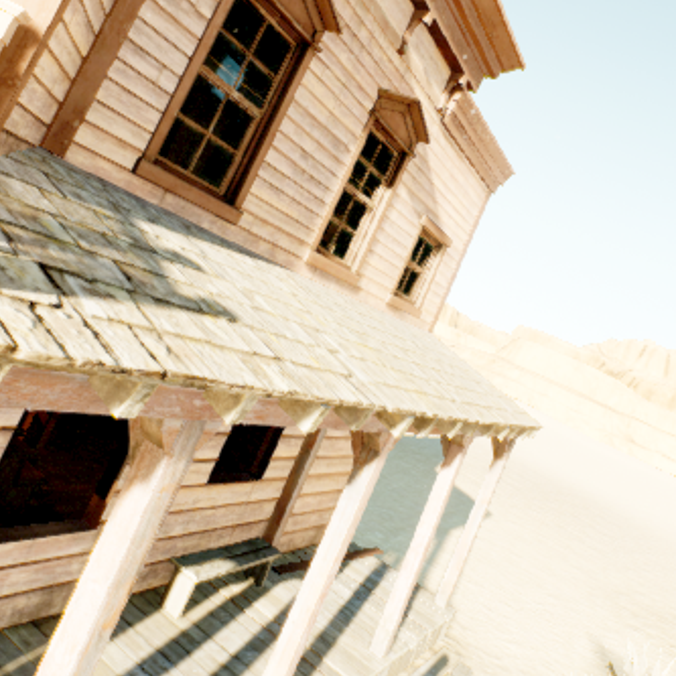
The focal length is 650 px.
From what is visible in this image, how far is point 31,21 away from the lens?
3005 millimetres

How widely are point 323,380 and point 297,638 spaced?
2768 mm

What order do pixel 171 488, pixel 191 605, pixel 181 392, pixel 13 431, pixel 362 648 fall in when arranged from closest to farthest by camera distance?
pixel 181 392
pixel 171 488
pixel 13 431
pixel 191 605
pixel 362 648

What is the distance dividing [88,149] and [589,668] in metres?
11.3

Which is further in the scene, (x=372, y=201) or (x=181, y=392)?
(x=372, y=201)

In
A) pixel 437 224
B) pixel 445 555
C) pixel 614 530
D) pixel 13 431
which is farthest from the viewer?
pixel 614 530

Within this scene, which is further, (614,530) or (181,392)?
(614,530)

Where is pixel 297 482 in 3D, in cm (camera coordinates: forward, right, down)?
(870, -47, 174)

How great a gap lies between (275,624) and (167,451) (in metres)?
5.02

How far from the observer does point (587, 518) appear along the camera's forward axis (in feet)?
85.8

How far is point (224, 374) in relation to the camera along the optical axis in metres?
2.95

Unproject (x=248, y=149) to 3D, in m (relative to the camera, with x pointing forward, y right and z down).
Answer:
(5.76, -0.80, -1.73)

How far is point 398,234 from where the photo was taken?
8.65 meters

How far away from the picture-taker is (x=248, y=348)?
11.6ft

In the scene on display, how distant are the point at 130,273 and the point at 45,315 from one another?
3.33ft

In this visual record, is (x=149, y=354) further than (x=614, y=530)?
No

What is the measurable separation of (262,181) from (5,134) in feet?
9.31

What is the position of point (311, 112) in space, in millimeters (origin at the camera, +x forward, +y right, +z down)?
(6157, -252, -2236)

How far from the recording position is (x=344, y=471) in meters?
10.2

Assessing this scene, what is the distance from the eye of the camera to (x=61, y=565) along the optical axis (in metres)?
6.05

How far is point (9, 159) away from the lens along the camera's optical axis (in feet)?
11.6

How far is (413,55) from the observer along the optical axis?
23.6ft

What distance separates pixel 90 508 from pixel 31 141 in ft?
11.6
